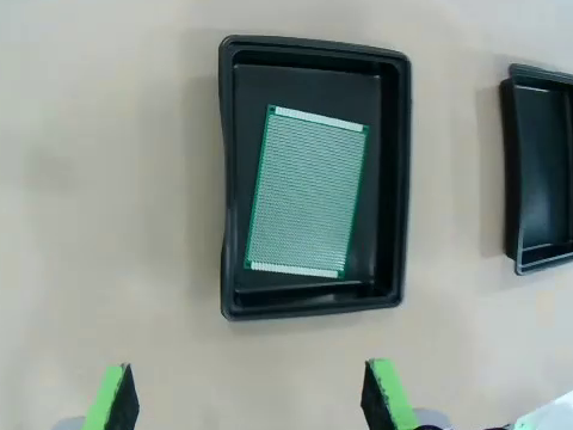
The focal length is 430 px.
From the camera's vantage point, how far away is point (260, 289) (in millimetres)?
315

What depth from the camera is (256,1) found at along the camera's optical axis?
29.2cm

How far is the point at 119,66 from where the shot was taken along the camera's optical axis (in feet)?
0.886

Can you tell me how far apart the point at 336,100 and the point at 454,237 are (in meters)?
0.160

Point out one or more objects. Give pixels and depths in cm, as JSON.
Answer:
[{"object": "BCB", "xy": [308, 191], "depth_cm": 31.8}]

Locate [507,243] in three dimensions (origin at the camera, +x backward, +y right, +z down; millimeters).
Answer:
(-375, 212, 24)

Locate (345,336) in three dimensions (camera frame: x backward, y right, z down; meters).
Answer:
(-0.344, 0.050, 0.099)

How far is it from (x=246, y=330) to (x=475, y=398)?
10.68 inches

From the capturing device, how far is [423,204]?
35.1 cm

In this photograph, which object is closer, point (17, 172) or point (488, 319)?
point (17, 172)

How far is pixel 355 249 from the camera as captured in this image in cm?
33.4

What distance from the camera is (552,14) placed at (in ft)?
1.247

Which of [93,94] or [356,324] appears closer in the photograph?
[93,94]

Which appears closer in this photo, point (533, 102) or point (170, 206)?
point (170, 206)

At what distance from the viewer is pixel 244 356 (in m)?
0.320

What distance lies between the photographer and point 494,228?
1.239 ft

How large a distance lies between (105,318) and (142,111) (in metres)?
0.150

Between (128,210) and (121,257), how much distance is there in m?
0.033
